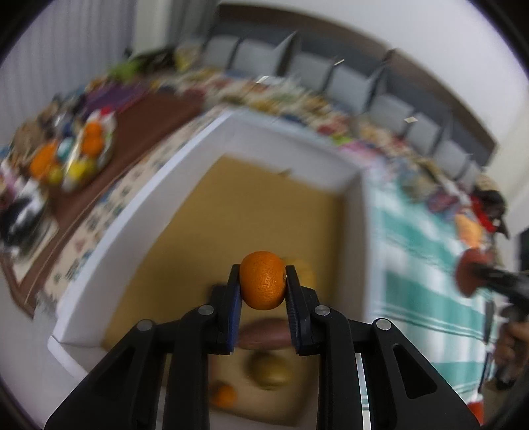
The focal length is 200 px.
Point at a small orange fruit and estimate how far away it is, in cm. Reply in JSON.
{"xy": [261, 271], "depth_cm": 9.9}
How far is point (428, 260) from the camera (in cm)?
37.9
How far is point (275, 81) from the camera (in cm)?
101.8
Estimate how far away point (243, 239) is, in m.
0.313
